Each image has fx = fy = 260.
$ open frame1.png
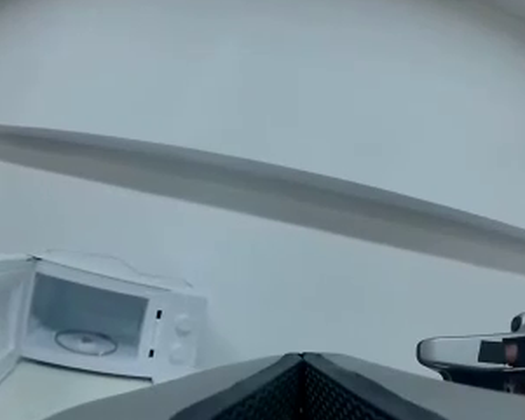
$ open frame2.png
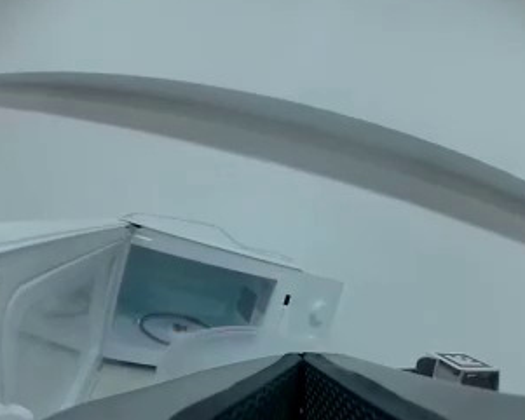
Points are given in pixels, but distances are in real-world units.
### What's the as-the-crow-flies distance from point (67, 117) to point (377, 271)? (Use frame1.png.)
approximately 1.489m

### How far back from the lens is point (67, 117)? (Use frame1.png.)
approximately 1.060m

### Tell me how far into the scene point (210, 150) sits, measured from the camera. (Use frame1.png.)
approximately 0.937m

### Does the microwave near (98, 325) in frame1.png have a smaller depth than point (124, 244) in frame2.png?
no

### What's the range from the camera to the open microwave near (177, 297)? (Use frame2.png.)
approximately 0.687m

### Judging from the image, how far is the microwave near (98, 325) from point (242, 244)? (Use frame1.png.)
approximately 0.575m

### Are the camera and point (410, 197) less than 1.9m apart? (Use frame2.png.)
yes

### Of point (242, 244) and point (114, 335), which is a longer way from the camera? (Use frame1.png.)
point (242, 244)

